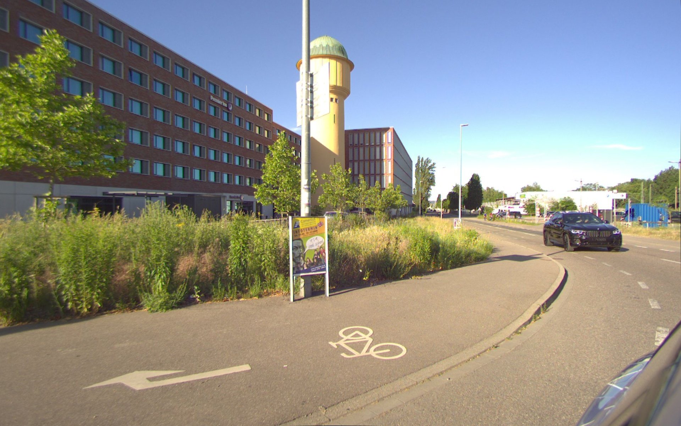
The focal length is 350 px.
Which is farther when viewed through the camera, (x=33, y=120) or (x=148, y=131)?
(x=148, y=131)

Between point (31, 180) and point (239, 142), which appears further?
point (239, 142)

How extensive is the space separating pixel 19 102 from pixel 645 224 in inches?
1688

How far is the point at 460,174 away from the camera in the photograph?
2836 cm

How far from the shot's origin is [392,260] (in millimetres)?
7383

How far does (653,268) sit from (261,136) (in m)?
59.6

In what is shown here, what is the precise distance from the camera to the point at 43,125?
10080 mm

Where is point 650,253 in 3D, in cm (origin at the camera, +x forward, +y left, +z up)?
(1366, -1222, -165)

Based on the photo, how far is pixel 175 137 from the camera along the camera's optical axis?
139 feet

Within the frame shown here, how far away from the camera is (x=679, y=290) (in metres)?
6.89

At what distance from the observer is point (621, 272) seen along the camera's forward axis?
905 cm

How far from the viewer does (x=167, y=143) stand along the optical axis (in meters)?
41.3

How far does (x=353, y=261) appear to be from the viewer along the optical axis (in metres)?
7.52

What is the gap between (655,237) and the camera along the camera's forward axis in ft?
73.9

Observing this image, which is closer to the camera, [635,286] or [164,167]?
[635,286]

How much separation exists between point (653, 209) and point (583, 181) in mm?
52762

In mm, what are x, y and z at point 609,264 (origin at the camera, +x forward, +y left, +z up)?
(10746, -8342, -1620)

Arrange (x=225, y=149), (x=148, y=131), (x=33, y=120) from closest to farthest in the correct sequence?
1. (x=33, y=120)
2. (x=148, y=131)
3. (x=225, y=149)

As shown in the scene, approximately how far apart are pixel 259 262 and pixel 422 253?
429cm

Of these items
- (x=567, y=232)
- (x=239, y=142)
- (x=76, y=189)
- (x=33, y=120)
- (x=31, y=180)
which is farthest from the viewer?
(x=239, y=142)

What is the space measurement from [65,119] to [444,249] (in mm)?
10550

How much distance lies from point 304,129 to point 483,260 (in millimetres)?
7173

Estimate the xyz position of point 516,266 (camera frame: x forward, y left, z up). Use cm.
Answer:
(904, -463, -143)
